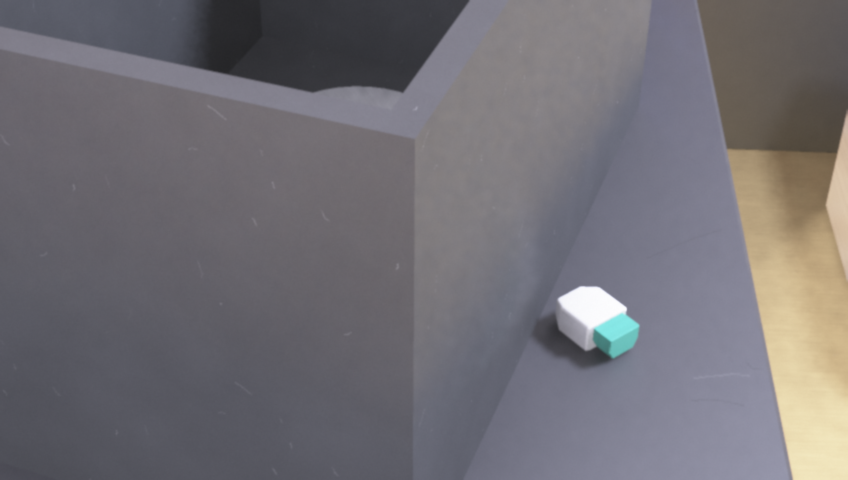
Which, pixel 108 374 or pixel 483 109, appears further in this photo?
pixel 108 374

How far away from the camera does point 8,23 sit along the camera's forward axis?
505mm

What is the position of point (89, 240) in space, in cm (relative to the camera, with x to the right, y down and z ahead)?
(-9.5, 0.0, 40.8)

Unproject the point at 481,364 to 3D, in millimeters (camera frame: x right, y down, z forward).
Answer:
(19, 41, 472)

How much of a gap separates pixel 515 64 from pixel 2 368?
190 millimetres

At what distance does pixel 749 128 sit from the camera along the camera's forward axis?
2.168m

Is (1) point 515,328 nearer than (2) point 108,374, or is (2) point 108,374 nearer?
(2) point 108,374

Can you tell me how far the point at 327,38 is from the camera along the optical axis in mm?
700

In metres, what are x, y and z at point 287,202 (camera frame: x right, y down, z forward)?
(-0.035, -0.010, 0.372)

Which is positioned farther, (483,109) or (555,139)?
(555,139)

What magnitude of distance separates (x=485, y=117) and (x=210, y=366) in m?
0.109

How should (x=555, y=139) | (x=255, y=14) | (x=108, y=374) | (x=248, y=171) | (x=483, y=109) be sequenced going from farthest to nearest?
(x=255, y=14)
(x=555, y=139)
(x=108, y=374)
(x=483, y=109)
(x=248, y=171)

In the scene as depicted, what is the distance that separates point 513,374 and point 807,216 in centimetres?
162.4

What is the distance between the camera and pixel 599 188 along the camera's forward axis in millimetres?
618

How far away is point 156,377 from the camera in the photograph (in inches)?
17.06

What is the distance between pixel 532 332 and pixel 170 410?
0.160 meters

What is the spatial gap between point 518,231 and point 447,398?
7.1 centimetres

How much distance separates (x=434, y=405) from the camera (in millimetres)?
424

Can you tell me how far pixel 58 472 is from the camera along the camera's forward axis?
48.2cm

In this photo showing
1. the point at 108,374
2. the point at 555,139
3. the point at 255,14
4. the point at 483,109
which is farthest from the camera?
the point at 255,14

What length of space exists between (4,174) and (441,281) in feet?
0.417

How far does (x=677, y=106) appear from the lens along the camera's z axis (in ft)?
2.204

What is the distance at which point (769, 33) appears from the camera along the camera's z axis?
2.066 meters
